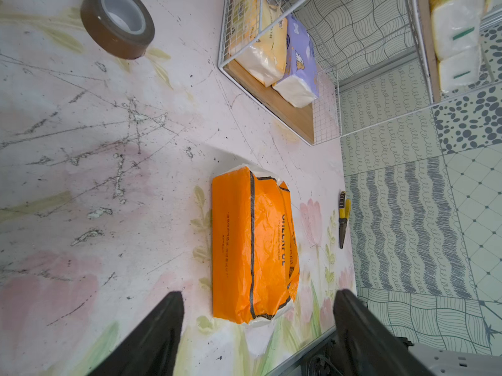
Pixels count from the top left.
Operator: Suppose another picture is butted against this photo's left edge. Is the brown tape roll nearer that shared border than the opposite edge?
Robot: yes
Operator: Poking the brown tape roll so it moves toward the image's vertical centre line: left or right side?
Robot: left
